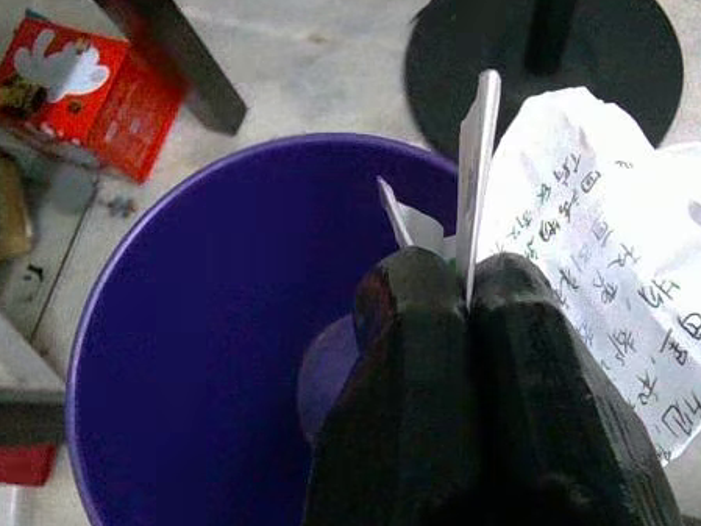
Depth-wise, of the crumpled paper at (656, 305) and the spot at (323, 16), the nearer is the crumpled paper at (656, 305).
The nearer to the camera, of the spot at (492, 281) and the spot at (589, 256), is the spot at (492, 281).
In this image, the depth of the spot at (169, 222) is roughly 14 inches.
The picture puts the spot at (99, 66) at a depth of 25 inches.
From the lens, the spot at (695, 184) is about 5 inches away.
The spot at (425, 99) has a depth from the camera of 27 inches.
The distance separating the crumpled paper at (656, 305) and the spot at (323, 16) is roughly 27 inches.
